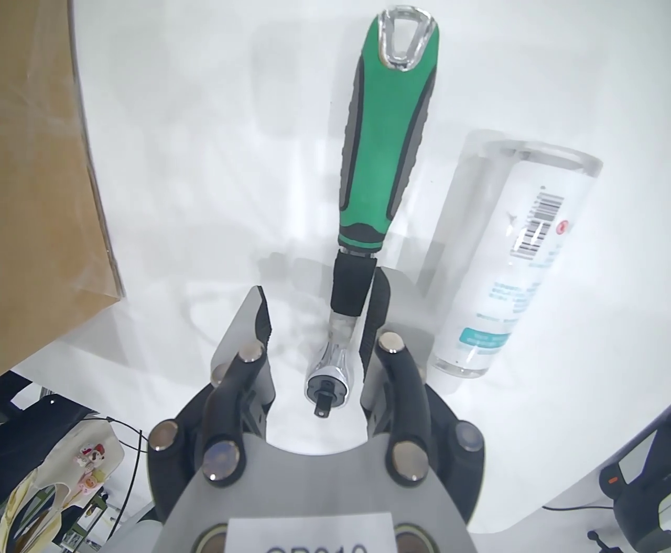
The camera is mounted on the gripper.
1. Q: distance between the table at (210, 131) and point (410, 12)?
Straight line: 10.2 centimeters.
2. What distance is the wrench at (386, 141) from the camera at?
That's 9.7 centimeters.
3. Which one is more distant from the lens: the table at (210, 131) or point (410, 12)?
The table at (210, 131) is farther.
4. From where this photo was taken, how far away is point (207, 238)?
15.6 centimeters or so.
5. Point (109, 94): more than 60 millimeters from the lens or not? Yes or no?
yes
